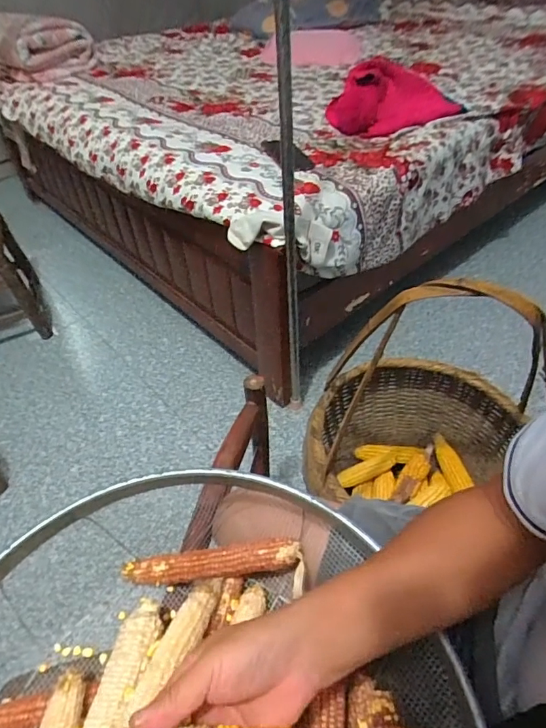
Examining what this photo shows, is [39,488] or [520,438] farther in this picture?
[39,488]

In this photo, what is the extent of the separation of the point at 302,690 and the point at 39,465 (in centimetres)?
96.8

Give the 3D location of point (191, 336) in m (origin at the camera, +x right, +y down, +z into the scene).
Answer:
(-0.251, -0.086, 1.405)

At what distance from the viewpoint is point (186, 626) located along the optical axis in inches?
17.79

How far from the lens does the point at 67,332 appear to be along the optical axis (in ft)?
4.73

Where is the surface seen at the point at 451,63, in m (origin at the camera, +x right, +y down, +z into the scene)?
(0.621, -1.044, 1.585)

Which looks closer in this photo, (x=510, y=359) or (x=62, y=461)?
(x=62, y=461)

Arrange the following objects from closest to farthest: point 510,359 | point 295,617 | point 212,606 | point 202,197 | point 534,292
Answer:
point 295,617
point 212,606
point 202,197
point 510,359
point 534,292

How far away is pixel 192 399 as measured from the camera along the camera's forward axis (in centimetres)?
122.3

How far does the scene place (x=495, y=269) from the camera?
1563 mm

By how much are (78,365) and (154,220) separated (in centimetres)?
47.4

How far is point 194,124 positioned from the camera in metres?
1.23

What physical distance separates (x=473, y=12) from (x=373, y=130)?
138.3cm

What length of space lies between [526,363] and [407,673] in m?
1.02

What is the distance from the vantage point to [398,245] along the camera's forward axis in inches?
45.82

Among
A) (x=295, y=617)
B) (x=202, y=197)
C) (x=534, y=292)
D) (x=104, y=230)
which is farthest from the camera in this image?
(x=104, y=230)

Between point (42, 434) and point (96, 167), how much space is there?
0.71m

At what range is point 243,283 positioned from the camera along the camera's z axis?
102.3cm

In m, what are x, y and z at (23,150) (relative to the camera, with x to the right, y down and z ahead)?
(-0.933, -0.796, 1.703)

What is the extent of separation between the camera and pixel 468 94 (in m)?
1.34

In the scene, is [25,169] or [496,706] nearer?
[496,706]

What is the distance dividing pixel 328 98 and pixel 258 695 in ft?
4.88

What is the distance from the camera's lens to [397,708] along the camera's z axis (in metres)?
0.42
